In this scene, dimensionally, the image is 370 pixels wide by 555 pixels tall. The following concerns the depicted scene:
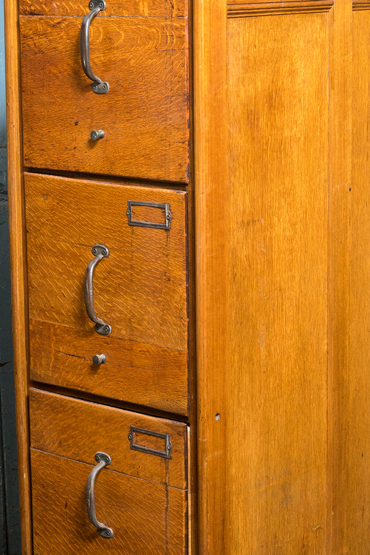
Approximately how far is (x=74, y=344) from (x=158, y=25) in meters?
0.65

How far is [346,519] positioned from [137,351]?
654mm

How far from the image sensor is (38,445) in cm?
262

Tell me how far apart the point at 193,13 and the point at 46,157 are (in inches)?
17.8

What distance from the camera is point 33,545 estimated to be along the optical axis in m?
2.68

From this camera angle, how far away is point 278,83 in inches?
94.5

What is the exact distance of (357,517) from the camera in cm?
275

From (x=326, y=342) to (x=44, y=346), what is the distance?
0.57 m

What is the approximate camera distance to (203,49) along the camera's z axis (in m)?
2.21

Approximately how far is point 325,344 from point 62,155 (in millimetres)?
652

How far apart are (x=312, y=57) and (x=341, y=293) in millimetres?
482

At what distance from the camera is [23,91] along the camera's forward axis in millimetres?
2479

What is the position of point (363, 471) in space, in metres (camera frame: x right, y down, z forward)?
(0.39, 0.42, 2.75)

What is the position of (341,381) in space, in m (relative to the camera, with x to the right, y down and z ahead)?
(0.32, 0.21, 2.65)

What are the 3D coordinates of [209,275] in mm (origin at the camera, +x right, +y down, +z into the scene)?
(43, -3, 2289)

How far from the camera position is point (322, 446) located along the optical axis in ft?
8.62

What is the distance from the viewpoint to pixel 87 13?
2.34 m

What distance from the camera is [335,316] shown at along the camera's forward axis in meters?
2.61
